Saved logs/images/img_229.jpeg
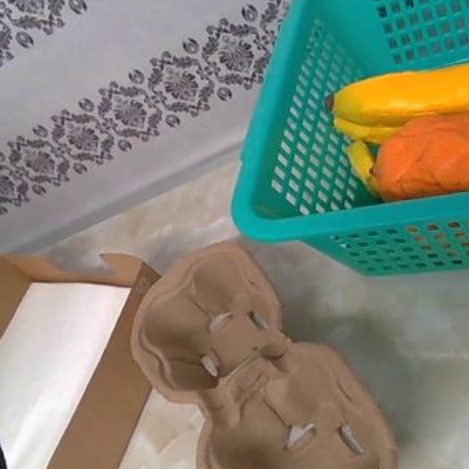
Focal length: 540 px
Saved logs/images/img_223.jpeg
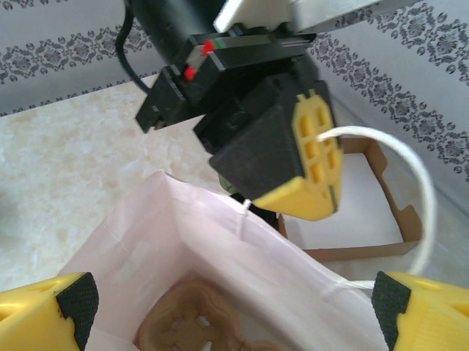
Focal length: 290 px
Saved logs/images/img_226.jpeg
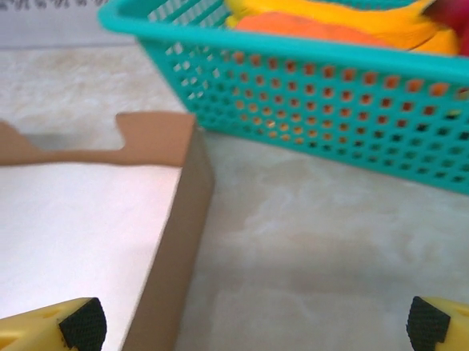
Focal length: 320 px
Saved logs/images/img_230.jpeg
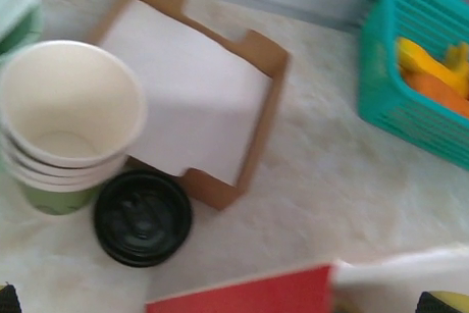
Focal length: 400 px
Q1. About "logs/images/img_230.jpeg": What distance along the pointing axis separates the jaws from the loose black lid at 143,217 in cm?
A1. 24.5cm

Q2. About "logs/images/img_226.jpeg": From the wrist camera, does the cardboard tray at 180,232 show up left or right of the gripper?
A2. left

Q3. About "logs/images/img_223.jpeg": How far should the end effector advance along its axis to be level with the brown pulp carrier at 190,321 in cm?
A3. 18.6cm

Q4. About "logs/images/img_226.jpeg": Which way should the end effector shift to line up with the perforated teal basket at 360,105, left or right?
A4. right

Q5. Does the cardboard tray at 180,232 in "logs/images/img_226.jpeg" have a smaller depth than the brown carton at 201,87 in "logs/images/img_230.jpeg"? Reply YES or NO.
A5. YES

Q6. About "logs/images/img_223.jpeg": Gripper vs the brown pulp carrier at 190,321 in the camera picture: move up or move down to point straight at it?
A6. down

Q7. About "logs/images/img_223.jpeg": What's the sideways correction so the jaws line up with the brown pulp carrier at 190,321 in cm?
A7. left by 5.7cm

